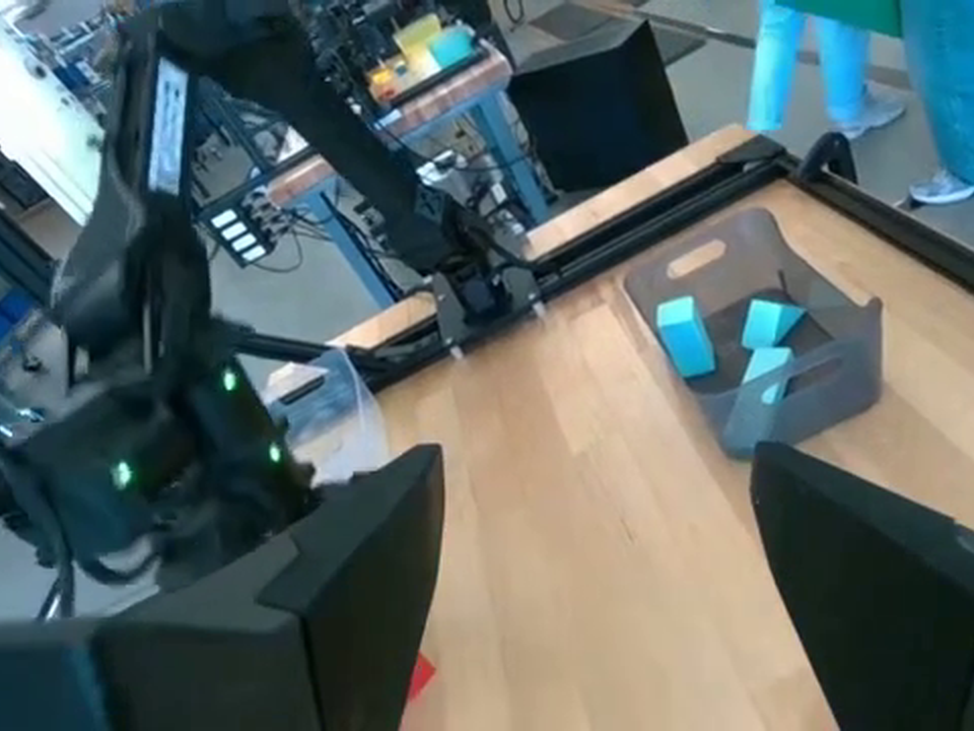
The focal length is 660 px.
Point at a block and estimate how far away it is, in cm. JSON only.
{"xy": [680, 327], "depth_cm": 52.0}
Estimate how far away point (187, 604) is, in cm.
5.8
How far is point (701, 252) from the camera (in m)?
0.588
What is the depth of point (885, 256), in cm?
56.5
